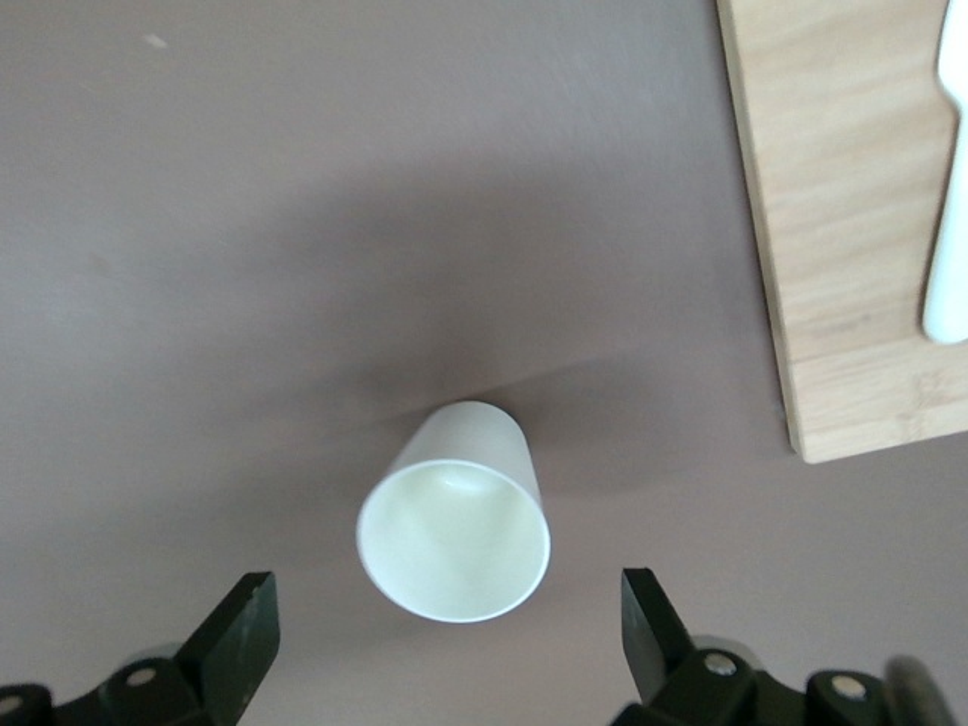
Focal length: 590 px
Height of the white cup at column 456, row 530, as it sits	8 cm
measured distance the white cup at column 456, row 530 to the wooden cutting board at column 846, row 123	24 cm
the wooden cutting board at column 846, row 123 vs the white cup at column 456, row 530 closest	the wooden cutting board
